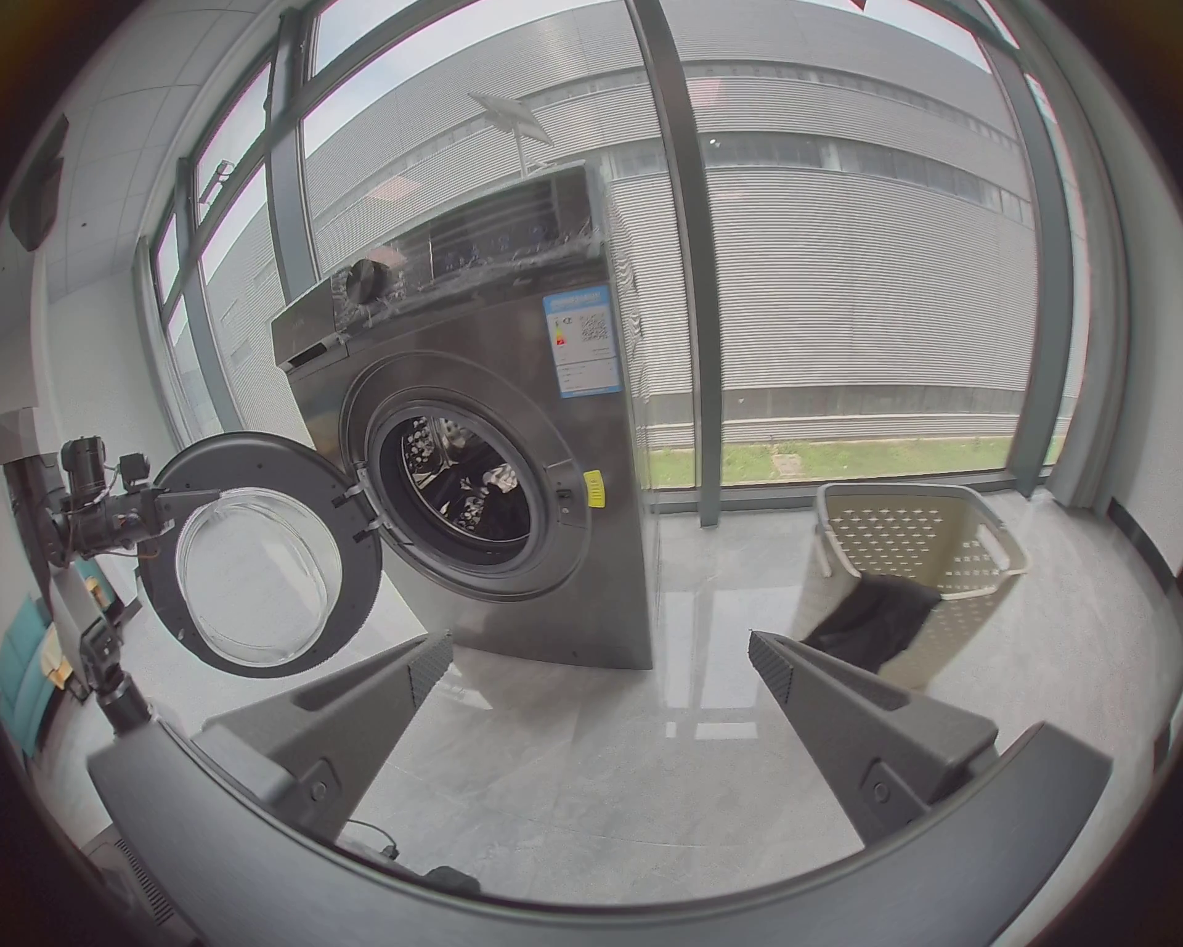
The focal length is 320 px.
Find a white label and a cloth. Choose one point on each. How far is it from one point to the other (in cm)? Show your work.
White label: pixel (581, 333), depth ≈ 31.5 cm
Cloth: pixel (852, 639), depth ≈ 34.0 cm
Gap across the image ≈ 53.5 cm
Depth gap = 34.0 − 31.5 = 2.5 cm
Distance = √(gap across the image² + depth gap²) = √(53.5² + 2.5²) = 53.6 cm
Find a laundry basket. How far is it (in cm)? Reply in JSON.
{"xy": [864, 518], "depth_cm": 52.0}
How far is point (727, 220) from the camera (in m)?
0.67
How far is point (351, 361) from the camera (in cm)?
38.3
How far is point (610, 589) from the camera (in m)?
0.50
